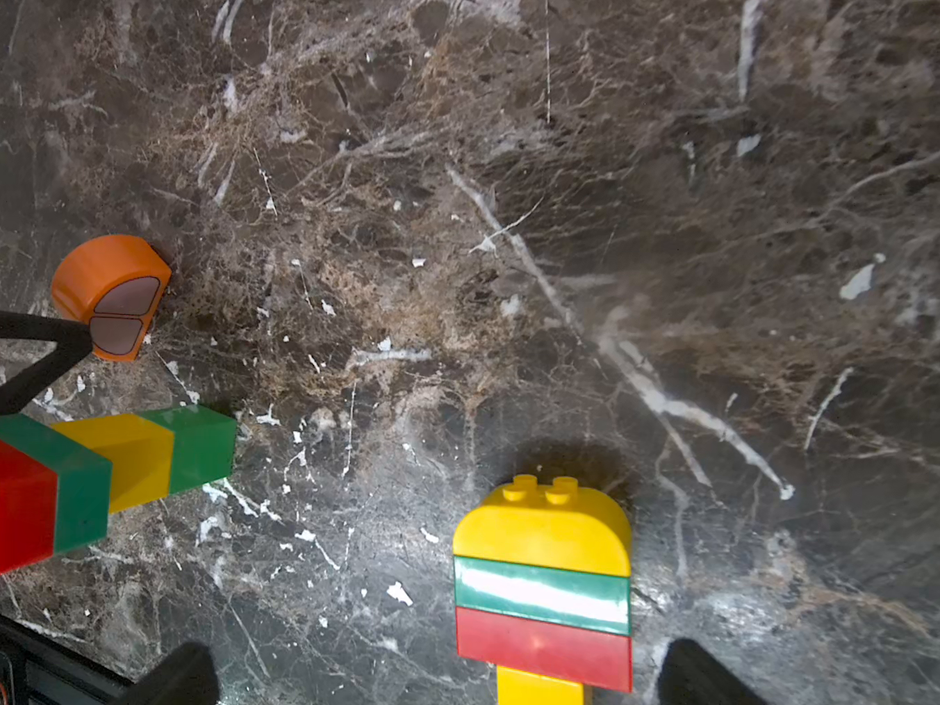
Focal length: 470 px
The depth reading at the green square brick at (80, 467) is 178 millimeters.
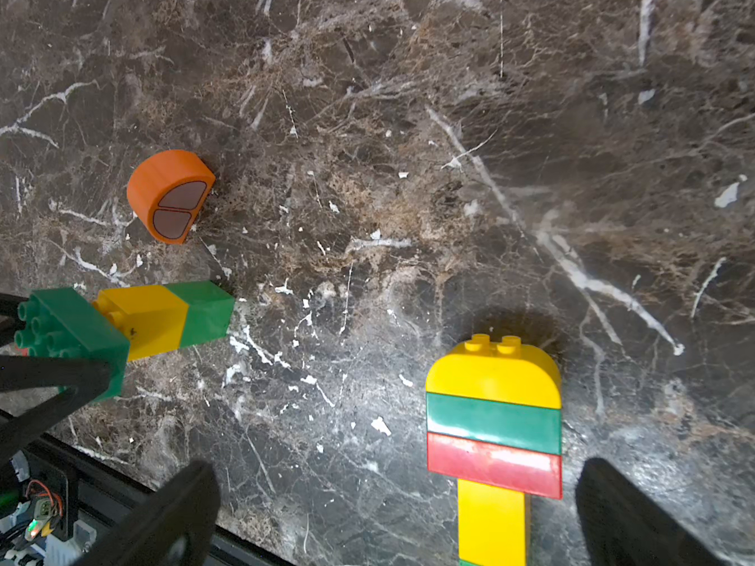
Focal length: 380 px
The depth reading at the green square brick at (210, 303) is 270 millimeters.
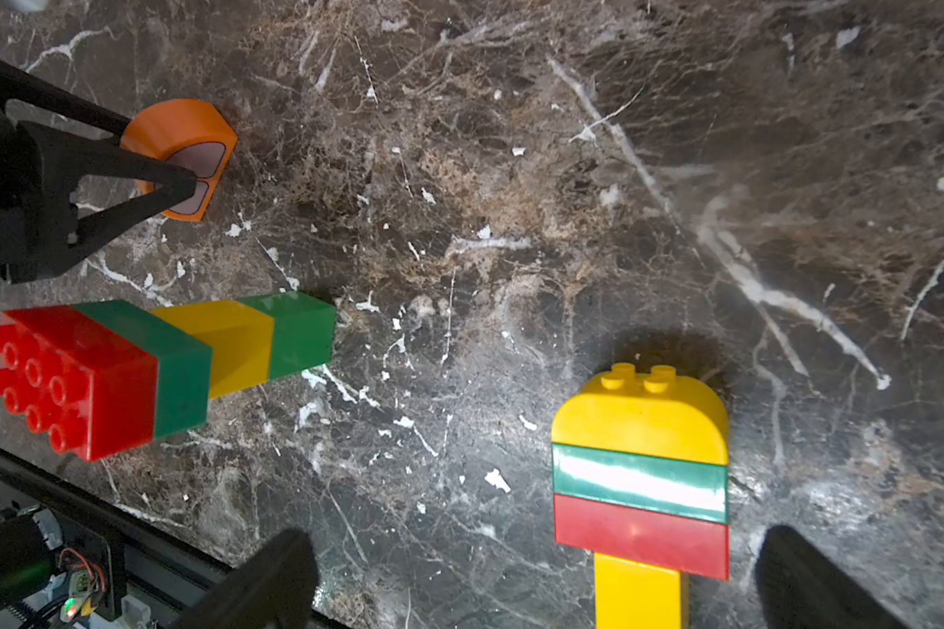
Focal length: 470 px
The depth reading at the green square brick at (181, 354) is 177 millimeters.
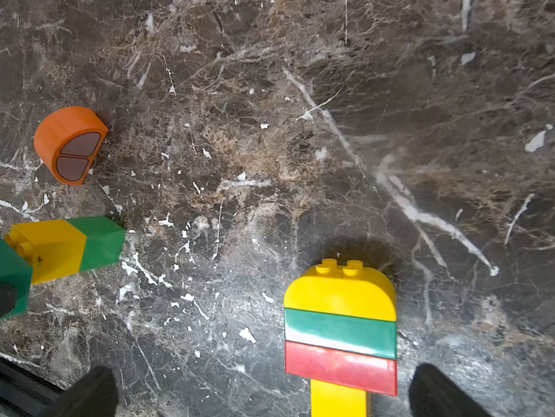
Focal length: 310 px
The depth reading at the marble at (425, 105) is 181 millimeters.
